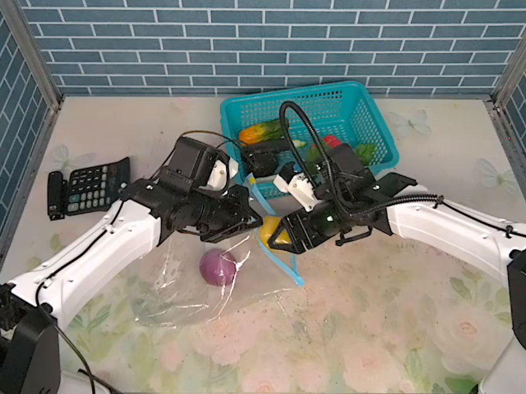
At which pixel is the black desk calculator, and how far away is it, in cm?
(81, 181), 104.8 cm
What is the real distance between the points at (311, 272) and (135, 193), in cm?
45.9
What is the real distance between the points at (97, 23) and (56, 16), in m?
0.091
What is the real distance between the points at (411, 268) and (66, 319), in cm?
68.9
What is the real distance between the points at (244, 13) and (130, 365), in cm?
75.2
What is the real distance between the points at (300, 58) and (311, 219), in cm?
52.1
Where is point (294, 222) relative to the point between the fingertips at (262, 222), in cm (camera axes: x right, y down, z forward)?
5.3, -0.9, -5.2
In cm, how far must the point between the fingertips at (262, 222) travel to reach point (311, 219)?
9.5
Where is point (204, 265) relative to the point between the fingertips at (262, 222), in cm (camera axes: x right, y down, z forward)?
-10.6, 8.9, 5.0
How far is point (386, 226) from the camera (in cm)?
64.4
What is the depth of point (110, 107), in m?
1.228
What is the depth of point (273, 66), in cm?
119.7
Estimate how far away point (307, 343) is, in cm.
84.3
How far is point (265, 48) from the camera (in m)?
1.153
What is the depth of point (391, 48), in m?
1.150
